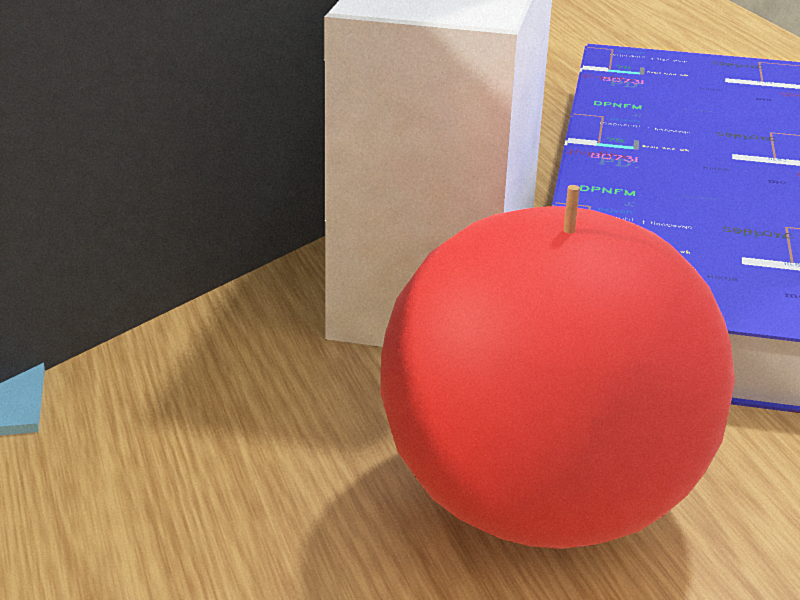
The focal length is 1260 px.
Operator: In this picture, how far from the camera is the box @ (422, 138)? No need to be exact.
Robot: 33cm from the camera.
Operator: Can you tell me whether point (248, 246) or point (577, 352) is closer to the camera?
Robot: Looks like point (577, 352).
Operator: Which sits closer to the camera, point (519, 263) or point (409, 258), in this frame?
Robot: That's point (519, 263).
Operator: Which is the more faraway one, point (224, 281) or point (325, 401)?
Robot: I think point (224, 281).
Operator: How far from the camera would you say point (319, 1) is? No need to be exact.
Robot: It's 38cm away.
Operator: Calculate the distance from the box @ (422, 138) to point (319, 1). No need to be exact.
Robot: I'd say 8cm.
